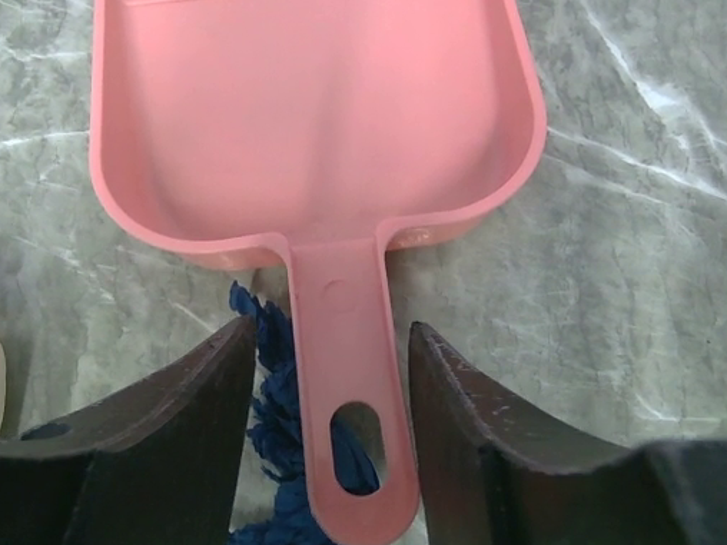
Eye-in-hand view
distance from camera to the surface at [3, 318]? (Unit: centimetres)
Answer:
18.4
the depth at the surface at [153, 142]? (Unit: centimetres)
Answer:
19.0
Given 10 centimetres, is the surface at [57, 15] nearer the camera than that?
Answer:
no
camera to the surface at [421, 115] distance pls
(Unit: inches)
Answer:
7.7
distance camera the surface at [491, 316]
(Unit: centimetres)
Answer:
18.6
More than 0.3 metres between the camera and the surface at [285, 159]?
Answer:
no
